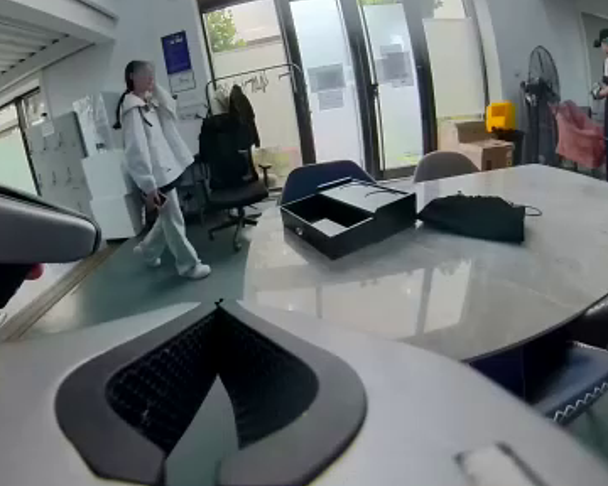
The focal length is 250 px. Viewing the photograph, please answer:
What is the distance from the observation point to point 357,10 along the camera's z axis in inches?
84.30

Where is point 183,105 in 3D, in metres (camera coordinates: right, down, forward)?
(-1.231, -1.445, 2.218)

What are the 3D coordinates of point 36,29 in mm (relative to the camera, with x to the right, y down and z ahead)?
(-2705, -2160, 1060)

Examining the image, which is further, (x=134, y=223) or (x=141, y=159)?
(x=134, y=223)

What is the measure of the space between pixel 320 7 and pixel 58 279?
157.69 inches

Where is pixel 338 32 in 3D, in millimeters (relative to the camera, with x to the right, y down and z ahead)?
(532, -2205, 2262)

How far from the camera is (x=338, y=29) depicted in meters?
2.243

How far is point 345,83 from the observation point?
253.7cm

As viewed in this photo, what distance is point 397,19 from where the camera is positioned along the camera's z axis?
2234 millimetres

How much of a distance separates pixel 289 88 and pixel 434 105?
5.586 ft

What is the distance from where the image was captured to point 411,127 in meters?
2.838

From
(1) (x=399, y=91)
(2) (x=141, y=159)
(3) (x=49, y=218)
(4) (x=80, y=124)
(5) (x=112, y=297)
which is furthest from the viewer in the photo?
(1) (x=399, y=91)

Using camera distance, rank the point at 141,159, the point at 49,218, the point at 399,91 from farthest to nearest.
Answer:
the point at 399,91 > the point at 141,159 > the point at 49,218

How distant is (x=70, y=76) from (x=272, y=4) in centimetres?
270.5

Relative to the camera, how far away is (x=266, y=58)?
7.512ft

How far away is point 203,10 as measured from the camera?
190.6 cm

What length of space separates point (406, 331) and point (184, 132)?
9.024 feet

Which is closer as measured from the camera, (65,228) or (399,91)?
(65,228)

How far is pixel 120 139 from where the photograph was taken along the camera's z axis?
85.26 inches

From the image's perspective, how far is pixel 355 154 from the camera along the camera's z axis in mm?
2929

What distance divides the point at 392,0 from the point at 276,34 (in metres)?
1.421

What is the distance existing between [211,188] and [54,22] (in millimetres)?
2202
